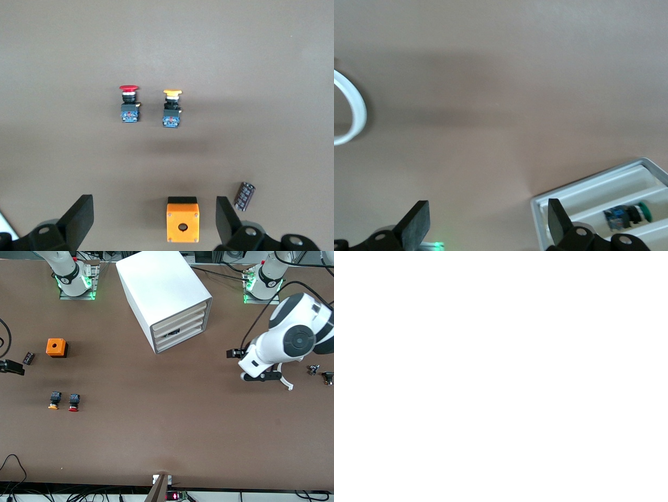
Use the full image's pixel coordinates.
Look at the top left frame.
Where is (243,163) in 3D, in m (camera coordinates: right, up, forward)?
(0.181, -0.089, 0.492)

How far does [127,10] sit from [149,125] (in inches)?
9.67

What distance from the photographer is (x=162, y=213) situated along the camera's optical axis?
531 millimetres

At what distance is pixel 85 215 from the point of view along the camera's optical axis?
0.138 meters

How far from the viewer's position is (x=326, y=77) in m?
0.440

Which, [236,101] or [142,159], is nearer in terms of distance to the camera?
[236,101]

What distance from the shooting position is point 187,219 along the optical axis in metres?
0.462

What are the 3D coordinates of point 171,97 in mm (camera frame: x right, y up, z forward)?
(9, 58, 440)

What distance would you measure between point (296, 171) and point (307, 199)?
0.271ft

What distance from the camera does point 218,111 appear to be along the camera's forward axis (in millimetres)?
468

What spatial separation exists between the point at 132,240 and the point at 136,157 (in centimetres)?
23.5

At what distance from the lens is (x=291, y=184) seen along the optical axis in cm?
49.7

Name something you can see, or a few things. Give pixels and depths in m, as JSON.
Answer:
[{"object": "small dark cylinder", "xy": [244, 195], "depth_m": 0.483}, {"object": "orange cube", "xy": [183, 219], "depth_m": 0.462}]

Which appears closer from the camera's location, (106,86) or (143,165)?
(106,86)

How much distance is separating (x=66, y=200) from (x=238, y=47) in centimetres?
54.9

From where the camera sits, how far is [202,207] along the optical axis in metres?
0.522

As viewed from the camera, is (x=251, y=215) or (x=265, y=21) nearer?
(x=265, y=21)

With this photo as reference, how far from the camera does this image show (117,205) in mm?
533
